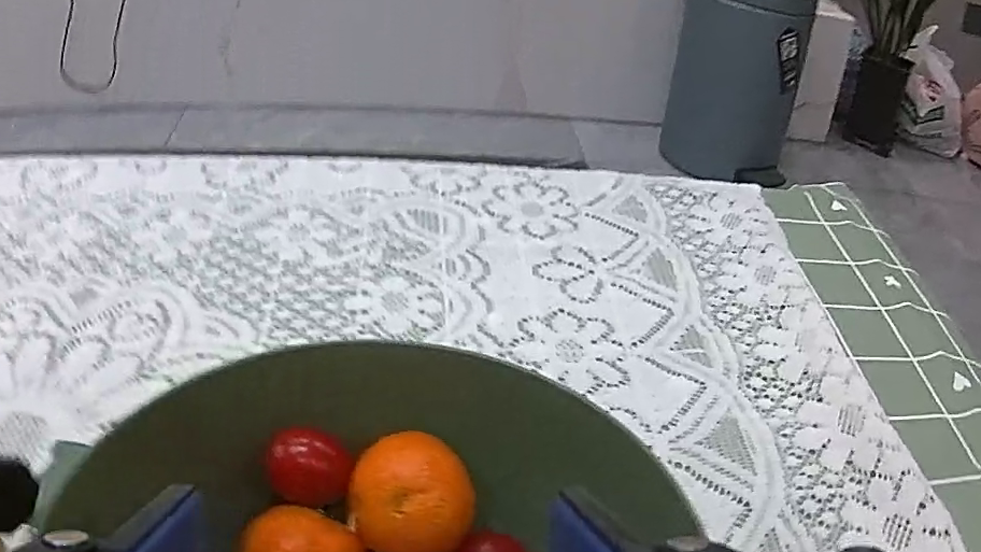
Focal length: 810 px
- Which half of the photo could you skip when looking for the tomato near (310, 468), right or left?
- Right
- If an object sitting exactly at the photo's centre swapped places with the tomato near (310, 468), which way would that object move, right or left?
- Left
